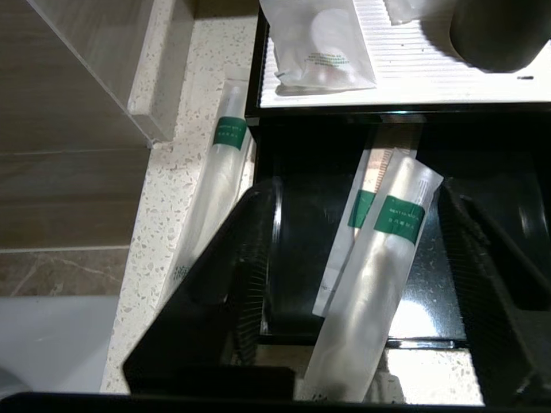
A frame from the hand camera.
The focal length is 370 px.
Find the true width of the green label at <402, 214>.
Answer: 27 mm.
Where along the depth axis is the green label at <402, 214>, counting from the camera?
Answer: 236 mm.
